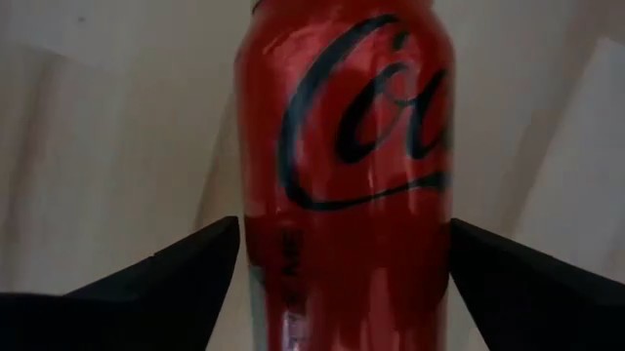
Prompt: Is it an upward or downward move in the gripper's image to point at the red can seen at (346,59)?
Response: up

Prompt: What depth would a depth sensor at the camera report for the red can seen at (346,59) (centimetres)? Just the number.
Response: 7.5

